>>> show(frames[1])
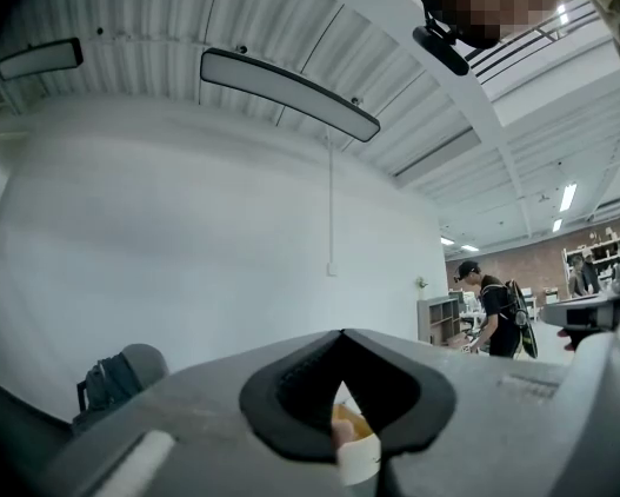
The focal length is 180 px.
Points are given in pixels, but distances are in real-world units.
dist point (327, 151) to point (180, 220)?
~1.43 m
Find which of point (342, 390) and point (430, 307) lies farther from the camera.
Point (430, 307)
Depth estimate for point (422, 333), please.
~1.58 m
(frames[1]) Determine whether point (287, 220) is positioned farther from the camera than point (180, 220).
Yes
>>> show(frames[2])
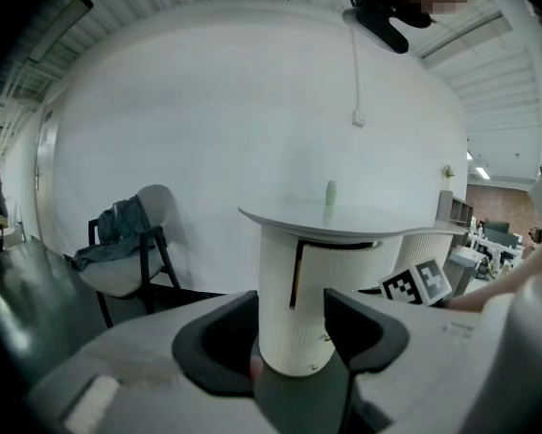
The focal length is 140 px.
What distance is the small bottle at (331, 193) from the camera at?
~0.69 m
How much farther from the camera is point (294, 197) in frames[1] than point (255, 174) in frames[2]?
0.59 m
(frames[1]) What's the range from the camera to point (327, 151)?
~1.64 m
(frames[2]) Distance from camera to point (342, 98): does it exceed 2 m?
No
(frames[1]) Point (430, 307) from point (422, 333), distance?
~0.29 m
